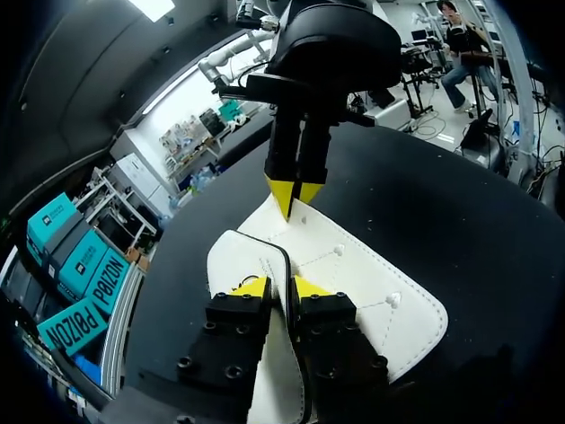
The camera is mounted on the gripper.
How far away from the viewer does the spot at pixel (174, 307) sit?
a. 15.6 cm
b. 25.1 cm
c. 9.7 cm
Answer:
b.
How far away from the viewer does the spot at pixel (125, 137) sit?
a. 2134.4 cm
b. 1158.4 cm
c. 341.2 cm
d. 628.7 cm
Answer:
c.
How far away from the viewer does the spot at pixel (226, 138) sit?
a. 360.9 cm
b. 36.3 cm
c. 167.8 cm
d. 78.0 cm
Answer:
c.
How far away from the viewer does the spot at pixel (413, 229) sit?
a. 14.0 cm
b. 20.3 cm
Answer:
a.
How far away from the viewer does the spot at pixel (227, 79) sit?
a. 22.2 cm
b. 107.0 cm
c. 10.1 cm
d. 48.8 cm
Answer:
b.
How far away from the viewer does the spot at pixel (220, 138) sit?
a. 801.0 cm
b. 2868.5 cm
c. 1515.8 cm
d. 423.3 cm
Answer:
d.
